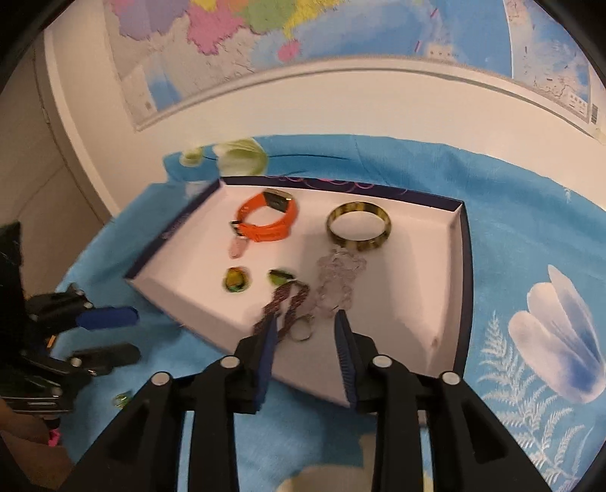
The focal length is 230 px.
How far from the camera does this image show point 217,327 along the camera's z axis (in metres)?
0.173

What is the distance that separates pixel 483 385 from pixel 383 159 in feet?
0.854

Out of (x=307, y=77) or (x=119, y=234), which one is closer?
(x=307, y=77)

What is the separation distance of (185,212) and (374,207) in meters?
0.221

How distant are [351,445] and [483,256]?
18.5 centimetres

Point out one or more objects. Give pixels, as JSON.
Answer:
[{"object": "maroon bracelet", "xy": [287, 302]}, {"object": "silver ring", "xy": [300, 333]}, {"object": "green ring", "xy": [235, 281]}, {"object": "map", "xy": [341, 30]}, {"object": "gold ring", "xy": [122, 399]}, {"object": "orange watch", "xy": [269, 223]}]

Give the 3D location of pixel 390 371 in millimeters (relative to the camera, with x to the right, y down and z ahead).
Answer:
(30, 38, 71)

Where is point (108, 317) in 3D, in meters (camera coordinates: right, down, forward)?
(-0.156, 0.044, 0.132)

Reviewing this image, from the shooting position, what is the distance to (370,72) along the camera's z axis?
0.656ft

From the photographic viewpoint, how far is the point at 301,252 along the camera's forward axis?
0.683 feet

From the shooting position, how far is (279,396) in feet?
0.429

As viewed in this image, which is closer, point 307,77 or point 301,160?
point 307,77

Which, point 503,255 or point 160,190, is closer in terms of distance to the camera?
point 503,255

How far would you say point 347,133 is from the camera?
0.913 ft

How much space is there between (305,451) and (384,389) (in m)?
0.084

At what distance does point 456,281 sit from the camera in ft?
0.493

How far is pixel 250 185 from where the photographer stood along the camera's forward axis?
27.9 centimetres

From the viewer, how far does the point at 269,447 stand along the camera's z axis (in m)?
0.108
